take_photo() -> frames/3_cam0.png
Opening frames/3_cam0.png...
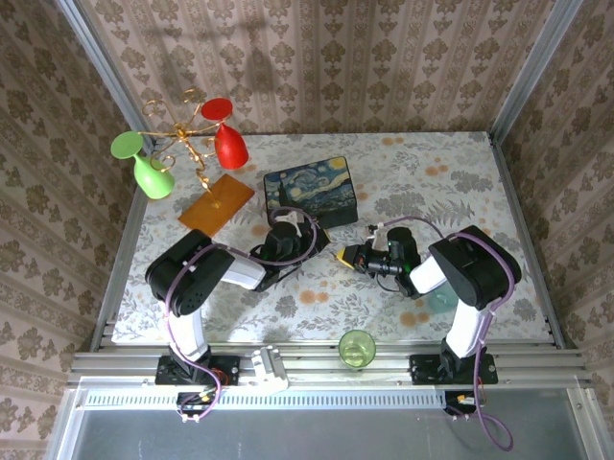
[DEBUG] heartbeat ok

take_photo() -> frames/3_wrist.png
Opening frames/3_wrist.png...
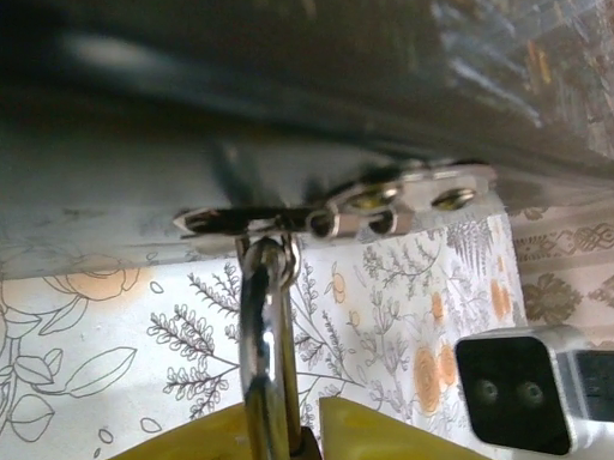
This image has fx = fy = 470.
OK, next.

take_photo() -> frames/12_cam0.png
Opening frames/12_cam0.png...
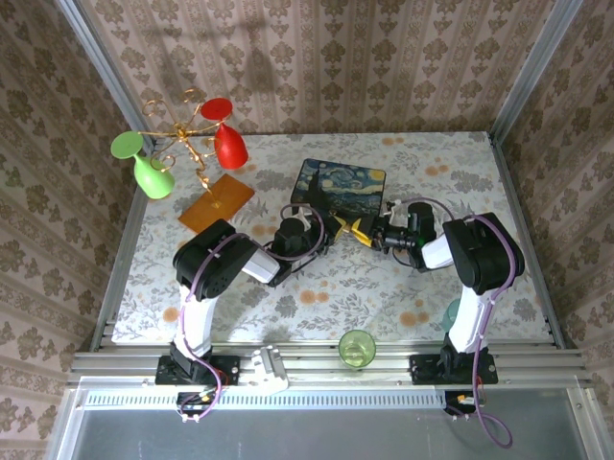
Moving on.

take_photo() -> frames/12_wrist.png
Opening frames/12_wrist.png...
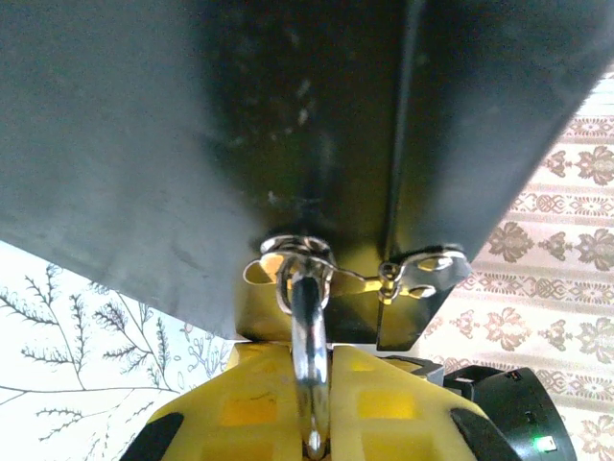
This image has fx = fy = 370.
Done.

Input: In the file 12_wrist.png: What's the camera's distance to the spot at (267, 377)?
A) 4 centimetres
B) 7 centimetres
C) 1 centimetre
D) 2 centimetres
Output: B
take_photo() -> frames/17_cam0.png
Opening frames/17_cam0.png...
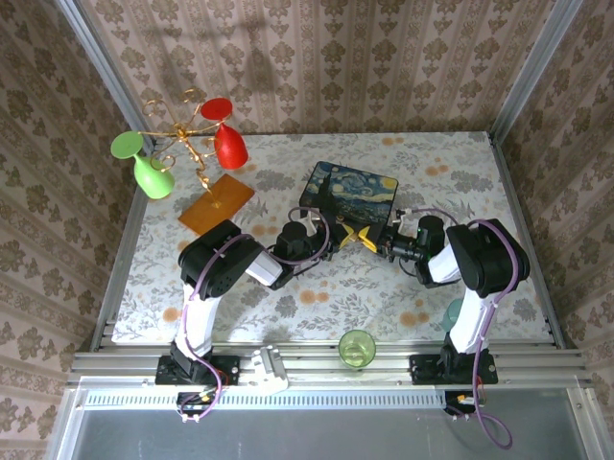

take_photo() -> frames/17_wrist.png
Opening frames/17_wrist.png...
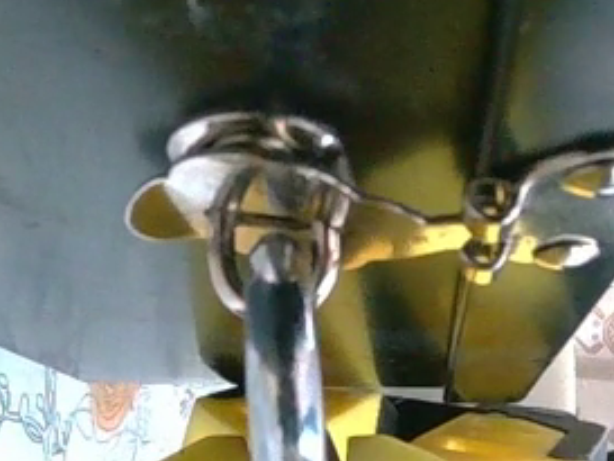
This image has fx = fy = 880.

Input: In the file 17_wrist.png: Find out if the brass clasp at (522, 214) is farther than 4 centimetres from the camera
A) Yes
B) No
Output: A
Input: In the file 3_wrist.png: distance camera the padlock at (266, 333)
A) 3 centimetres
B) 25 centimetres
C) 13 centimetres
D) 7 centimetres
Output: D
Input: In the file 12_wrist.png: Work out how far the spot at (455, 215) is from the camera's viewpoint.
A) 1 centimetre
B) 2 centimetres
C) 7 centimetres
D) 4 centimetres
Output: C
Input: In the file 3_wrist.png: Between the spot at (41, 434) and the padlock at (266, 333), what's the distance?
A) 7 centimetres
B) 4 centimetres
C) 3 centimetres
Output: A
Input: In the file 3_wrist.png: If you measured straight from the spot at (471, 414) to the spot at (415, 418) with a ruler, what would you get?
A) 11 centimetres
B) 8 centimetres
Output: B
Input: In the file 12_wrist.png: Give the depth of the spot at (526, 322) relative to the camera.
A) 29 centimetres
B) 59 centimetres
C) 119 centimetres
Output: B
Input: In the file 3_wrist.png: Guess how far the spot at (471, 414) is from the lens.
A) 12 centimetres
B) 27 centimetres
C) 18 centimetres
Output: C
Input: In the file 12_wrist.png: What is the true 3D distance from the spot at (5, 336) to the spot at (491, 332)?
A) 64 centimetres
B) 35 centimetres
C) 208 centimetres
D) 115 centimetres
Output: A
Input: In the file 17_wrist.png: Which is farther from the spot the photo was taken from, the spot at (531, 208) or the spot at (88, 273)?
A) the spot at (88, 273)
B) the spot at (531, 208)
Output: A
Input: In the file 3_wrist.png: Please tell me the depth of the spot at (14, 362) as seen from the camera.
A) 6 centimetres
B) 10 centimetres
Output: B
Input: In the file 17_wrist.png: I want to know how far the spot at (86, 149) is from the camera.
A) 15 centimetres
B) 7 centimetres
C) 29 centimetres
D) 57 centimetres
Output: B
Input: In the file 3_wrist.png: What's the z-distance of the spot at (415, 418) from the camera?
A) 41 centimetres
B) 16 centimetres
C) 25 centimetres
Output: C
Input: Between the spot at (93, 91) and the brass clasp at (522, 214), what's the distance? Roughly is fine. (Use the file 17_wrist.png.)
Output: 4 centimetres
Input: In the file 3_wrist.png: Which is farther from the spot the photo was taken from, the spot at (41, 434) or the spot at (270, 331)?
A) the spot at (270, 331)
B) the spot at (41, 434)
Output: B
